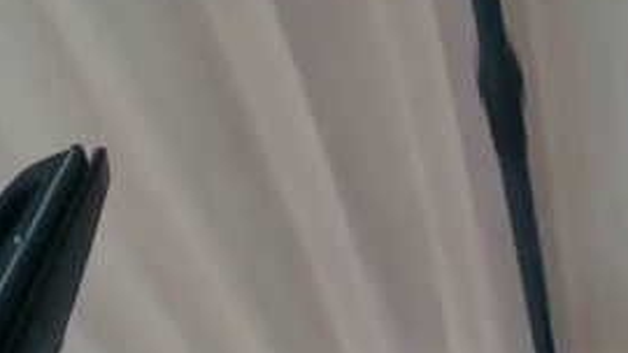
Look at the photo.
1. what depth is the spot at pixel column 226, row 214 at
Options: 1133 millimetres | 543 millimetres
1133 millimetres
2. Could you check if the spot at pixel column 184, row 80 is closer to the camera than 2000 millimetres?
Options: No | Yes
Yes
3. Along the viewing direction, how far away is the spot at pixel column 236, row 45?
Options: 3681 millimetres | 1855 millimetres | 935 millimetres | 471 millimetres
935 millimetres
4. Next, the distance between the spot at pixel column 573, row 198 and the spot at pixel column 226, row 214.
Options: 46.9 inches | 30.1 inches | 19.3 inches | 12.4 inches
19.3 inches
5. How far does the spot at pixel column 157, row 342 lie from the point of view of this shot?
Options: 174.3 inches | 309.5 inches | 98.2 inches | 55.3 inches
55.3 inches
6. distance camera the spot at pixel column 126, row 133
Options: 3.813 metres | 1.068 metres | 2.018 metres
1.068 metres
